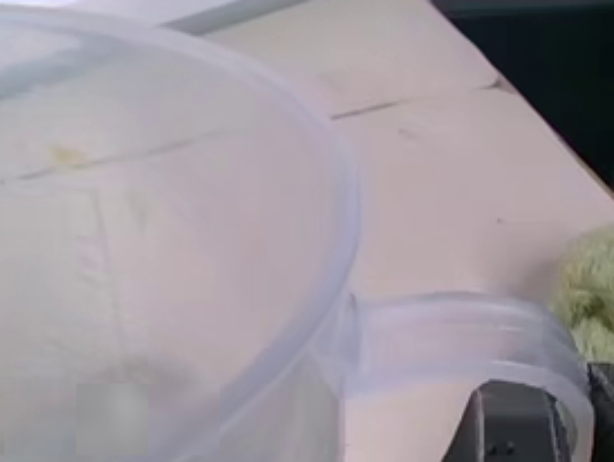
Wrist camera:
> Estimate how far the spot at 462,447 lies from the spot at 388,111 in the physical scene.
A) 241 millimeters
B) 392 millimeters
A) 241 millimeters
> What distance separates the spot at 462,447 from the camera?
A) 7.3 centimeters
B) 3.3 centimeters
A) 7.3 centimeters
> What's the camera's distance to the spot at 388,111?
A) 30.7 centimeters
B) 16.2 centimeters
A) 30.7 centimeters
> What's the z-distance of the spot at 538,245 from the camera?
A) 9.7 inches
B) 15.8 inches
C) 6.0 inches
A) 9.7 inches
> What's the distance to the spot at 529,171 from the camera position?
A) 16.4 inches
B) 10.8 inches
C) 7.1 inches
B) 10.8 inches
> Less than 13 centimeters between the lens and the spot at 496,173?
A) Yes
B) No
B) No
